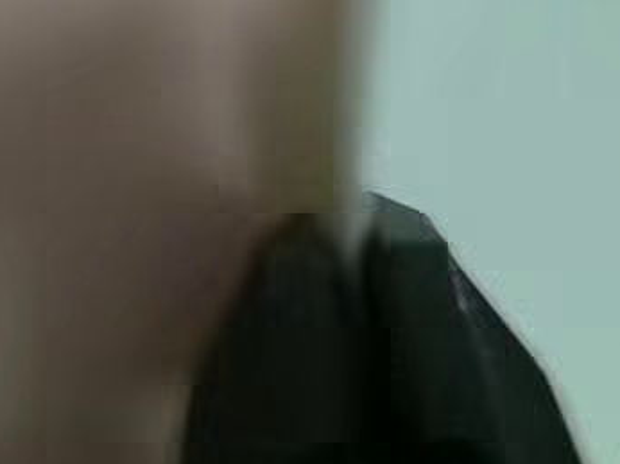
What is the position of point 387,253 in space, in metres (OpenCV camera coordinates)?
(0.008, 0.002, 0.076)

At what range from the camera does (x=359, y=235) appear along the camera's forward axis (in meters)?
0.085

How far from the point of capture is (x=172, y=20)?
0.100 m

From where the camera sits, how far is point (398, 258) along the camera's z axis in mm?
75

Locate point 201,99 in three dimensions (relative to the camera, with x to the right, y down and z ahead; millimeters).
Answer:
(-16, -19, 101)

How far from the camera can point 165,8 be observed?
10.0 cm

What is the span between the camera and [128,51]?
96 millimetres

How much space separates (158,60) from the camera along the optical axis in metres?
0.099

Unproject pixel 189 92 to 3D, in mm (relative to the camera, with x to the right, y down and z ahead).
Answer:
(-17, -20, 100)

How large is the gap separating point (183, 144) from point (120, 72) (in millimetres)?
13

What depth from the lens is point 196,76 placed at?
0.331 feet

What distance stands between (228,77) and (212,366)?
2.05 inches

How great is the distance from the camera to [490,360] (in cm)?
6.8

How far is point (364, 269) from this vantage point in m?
0.080

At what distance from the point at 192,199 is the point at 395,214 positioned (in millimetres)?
30
